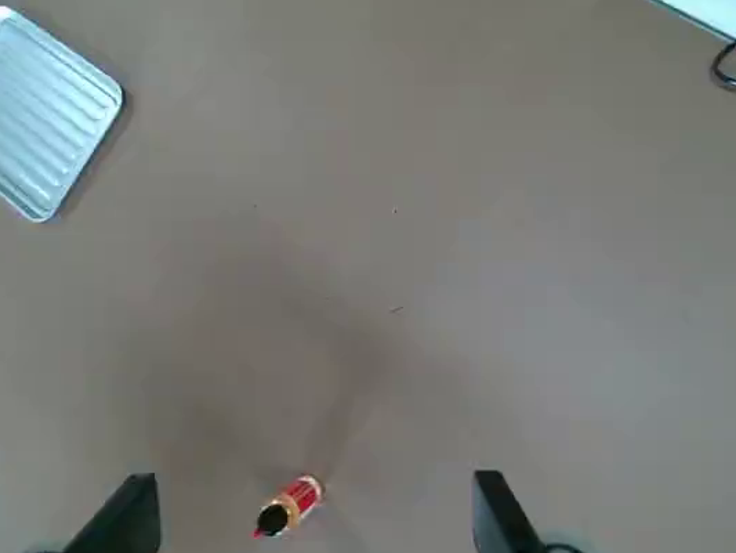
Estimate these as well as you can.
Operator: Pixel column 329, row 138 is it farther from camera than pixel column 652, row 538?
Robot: yes
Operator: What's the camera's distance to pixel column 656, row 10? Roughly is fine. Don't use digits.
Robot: fifty-two centimetres
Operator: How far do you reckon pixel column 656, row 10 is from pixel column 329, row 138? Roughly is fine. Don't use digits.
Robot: thirty-four centimetres
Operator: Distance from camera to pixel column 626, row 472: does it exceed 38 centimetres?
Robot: yes
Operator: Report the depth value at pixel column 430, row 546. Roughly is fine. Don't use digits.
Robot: fifty-one centimetres
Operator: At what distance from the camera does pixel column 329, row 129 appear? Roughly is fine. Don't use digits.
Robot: fifty-eight centimetres
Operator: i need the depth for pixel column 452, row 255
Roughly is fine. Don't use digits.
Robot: fifty-four centimetres
